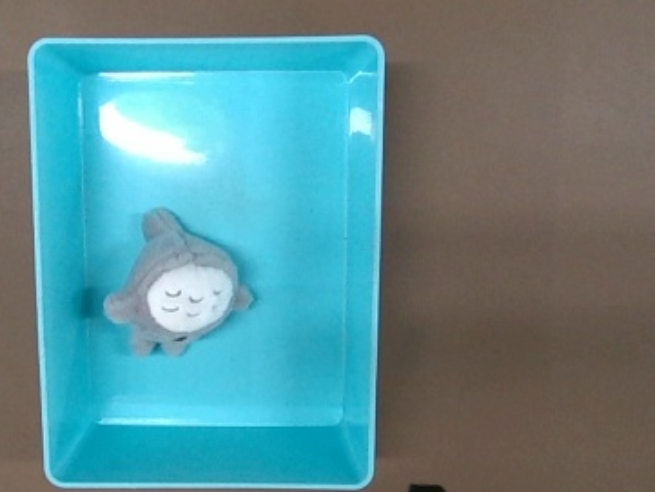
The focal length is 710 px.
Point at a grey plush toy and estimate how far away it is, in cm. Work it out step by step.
Position in the image: (184, 289)
Edge pixels: (114, 322), (214, 247)
Size in the image = √((214 - 114)² + (322 - 247)²) = 125 px
Actual size ≈ 9.5 cm
Depth = focal length × actual size / size in the image = 710 × 9.5 / 125 = 54.0 cm
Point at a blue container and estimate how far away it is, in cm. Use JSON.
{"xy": [251, 135], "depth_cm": 58.0}
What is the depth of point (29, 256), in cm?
59.8
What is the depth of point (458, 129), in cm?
57.8
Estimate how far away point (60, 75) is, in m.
0.533
